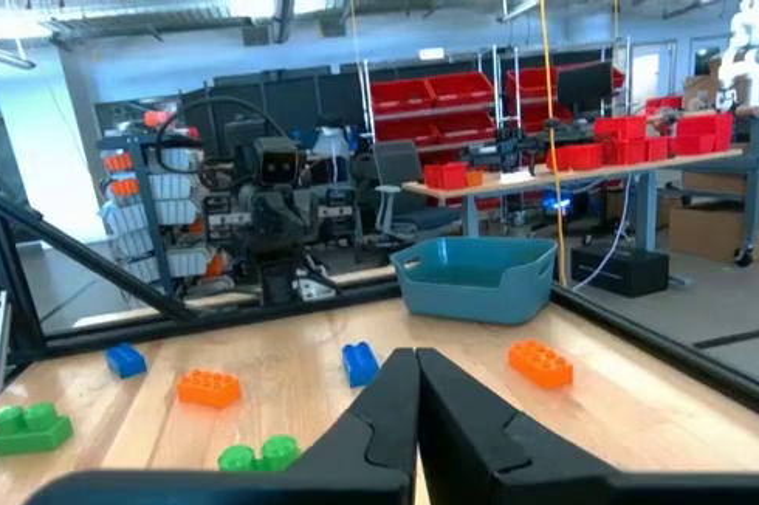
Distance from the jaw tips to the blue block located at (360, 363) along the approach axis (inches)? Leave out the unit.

14.3

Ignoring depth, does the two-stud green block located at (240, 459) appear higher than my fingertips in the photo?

no

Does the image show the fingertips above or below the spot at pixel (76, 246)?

below

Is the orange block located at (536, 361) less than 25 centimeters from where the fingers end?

no

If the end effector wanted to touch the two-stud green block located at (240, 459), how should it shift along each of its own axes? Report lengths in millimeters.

left: 100, down: 191, forward: 197

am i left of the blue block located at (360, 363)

no

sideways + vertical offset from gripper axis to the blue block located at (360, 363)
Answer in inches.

left: 0.6, down: 8.1

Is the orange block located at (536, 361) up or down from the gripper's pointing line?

down

